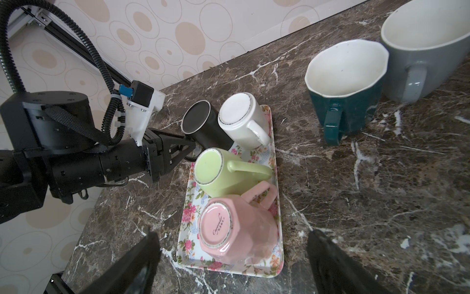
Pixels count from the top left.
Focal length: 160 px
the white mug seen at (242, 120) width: 7.8 cm
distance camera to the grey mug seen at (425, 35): 21.5 cm
